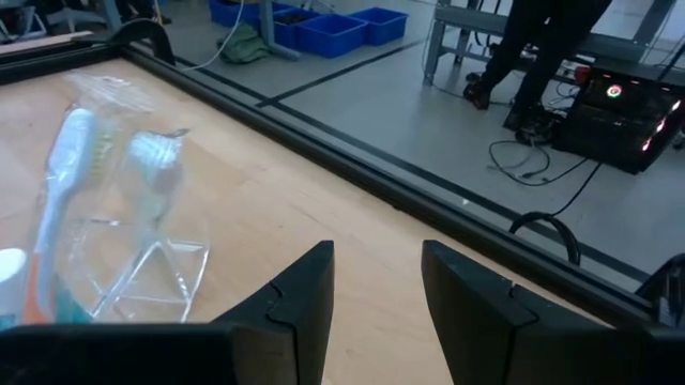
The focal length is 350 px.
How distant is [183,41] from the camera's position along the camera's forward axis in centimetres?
305.6

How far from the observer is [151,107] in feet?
1.503

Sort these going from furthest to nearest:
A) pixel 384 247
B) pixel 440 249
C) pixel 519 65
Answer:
pixel 519 65 > pixel 384 247 > pixel 440 249

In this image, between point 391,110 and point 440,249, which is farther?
point 391,110

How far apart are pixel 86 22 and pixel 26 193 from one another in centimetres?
359.0

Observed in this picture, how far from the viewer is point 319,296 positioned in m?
0.077

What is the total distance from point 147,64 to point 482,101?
2.247 meters

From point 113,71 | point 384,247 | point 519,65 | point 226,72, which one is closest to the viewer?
point 384,247

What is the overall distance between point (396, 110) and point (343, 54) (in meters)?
1.088

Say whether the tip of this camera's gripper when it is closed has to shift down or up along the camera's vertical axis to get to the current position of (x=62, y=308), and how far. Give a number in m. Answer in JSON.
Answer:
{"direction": "down", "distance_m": 0.030}

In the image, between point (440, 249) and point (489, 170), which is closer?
point (440, 249)

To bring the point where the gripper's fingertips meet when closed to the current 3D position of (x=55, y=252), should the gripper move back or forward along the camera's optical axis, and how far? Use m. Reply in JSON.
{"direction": "forward", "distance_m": 0.022}

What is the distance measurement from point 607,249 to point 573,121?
0.861 meters

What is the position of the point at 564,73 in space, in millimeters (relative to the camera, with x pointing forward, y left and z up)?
(2208, -1421, 780)

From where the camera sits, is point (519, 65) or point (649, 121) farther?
point (519, 65)

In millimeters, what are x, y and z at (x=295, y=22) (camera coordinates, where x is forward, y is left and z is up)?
(2999, 419, 1492)

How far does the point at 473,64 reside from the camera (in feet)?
9.807

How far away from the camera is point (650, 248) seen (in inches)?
56.56

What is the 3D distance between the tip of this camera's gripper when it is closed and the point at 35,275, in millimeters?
130

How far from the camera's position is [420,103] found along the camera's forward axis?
2.401 metres

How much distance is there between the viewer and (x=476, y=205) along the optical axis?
1603 mm

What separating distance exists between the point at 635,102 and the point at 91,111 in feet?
7.597

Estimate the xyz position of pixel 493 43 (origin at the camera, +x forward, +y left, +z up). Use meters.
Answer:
(2.627, -1.146, 1.154)

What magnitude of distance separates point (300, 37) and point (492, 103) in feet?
5.525

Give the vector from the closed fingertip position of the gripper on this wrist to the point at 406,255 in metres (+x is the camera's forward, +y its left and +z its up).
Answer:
(0.179, -0.041, -0.032)

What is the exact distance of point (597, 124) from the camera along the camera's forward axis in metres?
1.884

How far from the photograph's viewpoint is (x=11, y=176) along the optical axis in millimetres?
340
